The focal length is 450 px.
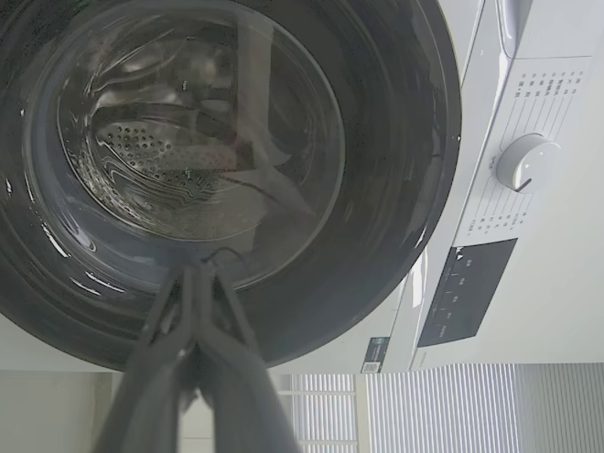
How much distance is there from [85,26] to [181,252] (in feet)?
0.859

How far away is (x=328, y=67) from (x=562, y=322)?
51.9 cm

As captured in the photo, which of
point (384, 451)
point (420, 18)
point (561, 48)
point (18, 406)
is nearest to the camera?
point (420, 18)

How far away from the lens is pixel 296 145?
0.458 metres

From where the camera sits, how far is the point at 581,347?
0.731 m

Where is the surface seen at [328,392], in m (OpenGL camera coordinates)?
(0.103, -0.676, -1.852)

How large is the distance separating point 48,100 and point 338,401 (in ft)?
5.640

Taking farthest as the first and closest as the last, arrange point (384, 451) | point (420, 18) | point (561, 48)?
point (384, 451), point (561, 48), point (420, 18)

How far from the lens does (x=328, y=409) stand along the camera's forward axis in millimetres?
1853

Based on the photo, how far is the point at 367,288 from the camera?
0.477 m

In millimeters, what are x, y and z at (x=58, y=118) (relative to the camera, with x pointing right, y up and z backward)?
(-243, 109, -416)

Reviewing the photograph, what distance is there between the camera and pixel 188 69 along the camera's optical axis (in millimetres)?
422

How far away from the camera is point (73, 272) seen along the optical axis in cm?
44.3

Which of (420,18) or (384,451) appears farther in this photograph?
(384,451)

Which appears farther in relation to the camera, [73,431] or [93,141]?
[73,431]

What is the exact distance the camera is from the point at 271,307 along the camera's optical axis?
0.496 m

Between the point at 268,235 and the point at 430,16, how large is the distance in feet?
0.821

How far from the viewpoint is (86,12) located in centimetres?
34.8

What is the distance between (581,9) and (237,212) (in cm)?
36.5

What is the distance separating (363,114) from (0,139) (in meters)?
0.328

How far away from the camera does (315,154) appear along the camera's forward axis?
0.455 metres

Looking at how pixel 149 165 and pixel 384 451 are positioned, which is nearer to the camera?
pixel 149 165

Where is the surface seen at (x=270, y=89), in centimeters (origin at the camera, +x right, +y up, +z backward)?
(-3.2, 13.0, -43.3)
